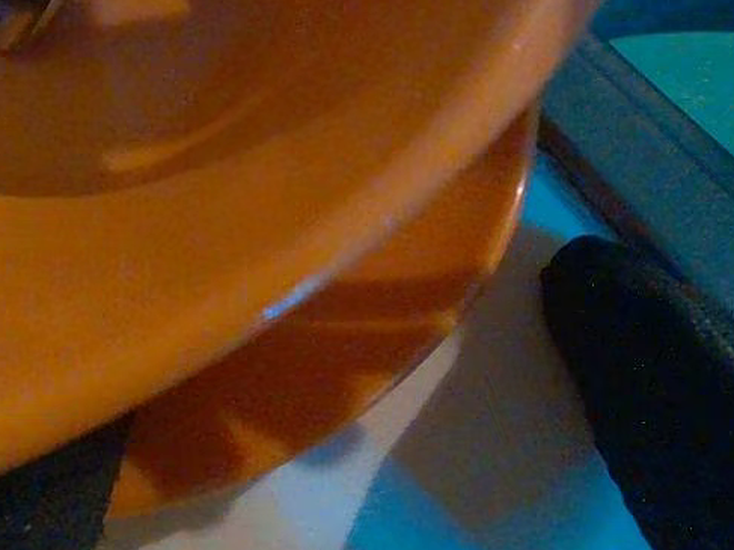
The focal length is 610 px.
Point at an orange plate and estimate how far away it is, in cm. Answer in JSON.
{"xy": [290, 388], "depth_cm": 8.7}
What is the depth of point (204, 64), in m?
0.115
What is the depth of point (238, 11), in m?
0.118
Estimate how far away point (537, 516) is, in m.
0.090
